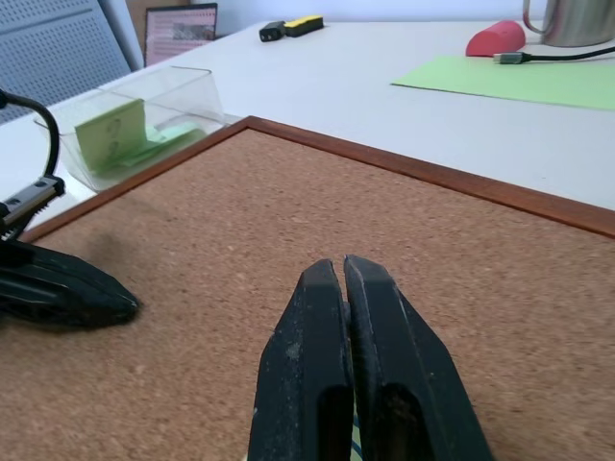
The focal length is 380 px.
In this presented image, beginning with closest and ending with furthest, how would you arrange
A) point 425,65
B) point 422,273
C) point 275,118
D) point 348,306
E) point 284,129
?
point 348,306
point 422,273
point 284,129
point 275,118
point 425,65

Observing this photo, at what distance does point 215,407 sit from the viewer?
13.7cm

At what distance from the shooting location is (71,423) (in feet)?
0.47

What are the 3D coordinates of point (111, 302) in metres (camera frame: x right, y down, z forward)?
(-0.090, 0.034, 0.176)

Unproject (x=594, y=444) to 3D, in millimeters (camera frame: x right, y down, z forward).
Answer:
(83, 61, 107)

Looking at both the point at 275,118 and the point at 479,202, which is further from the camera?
the point at 275,118

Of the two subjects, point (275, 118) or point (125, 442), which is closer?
point (125, 442)

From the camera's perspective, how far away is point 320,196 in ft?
0.76

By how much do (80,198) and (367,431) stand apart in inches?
12.84

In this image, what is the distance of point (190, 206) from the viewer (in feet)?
0.83

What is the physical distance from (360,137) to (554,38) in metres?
0.31

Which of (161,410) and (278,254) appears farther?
(278,254)

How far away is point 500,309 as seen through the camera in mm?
146

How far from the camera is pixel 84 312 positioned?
173mm

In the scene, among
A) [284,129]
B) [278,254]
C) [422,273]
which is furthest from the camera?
[284,129]

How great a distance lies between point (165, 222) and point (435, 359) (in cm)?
21.2

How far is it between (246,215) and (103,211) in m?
0.12

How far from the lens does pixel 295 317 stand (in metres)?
0.07

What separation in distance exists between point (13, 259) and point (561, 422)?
23.4cm

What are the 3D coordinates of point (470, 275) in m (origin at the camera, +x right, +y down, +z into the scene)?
(0.073, 0.019, 0.163)

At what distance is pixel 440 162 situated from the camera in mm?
259

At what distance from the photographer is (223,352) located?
155mm

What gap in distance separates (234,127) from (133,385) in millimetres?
248
